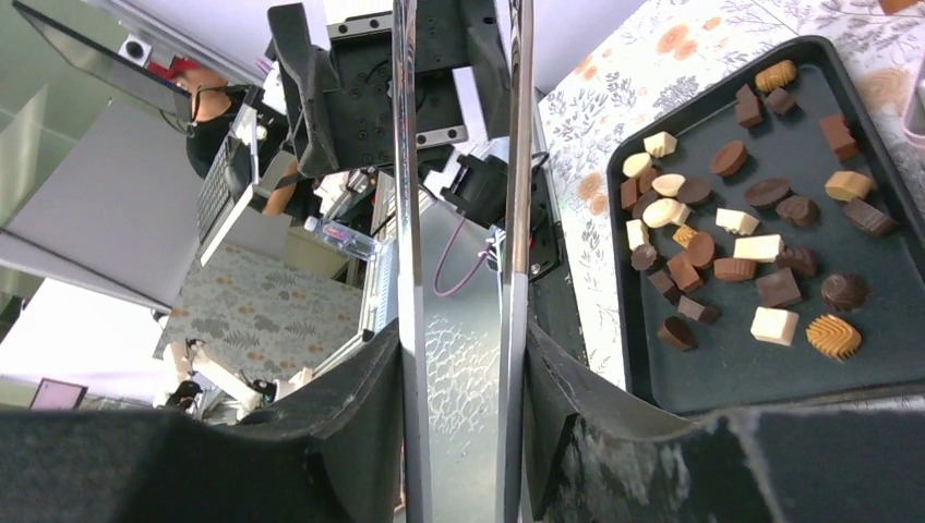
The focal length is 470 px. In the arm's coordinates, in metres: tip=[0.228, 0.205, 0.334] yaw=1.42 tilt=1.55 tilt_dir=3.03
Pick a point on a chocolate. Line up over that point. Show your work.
Chocolate: at (845, 291)
Where the gripper would land: (840, 482)
Gap right in the image ≈ 0.059 m
Gap up in the image ≈ 0.118 m
Image right, in the arm's axes = (cos(yaw), sin(yaw)) = (cos(1.42), sin(1.42)) = (0.150, 0.989)
Image up, in the arm's axes = (-sin(yaw), cos(yaw)) = (-0.989, 0.150)
Move = gap right × image right + gap up × image up = 0.059 × (0.150, 0.989) + 0.118 × (-0.989, 0.150) = (-0.108, 0.076) m
Goal = tip + move = (0.228, 0.205) + (-0.108, 0.076) = (0.120, 0.281) m
Distance to move = √((-0.108)² + 0.076²) = 0.132 m
Already lined up (within 0.02 m)? 0.132 ≥ 0.02, so no
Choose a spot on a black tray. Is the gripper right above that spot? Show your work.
Black tray: at (740, 371)
Where the gripper would land: (840, 482)
Gap right in the image ≈ -0.035 m
Gap up in the image ≈ 0.094 m
Image right, in the arm's axes = (cos(yaw), sin(yaw)) = (cos(1.42), sin(1.42)) = (0.150, 0.989)
Image up, in the arm's axes = (-sin(yaw), cos(yaw)) = (-0.989, 0.150)
Move = gap right × image right + gap up × image up = -0.035 × (0.150, 0.989) + 0.094 × (-0.989, 0.150) = (-0.098, -0.021) m
Goal = tip + move = (0.228, 0.205) + (-0.098, -0.021) = (0.130, 0.184) m
Distance to move = √((-0.098)² + (-0.021)²) = 0.100 m
Lined up (within 0.02 m)? 0.100 ≥ 0.02, so no
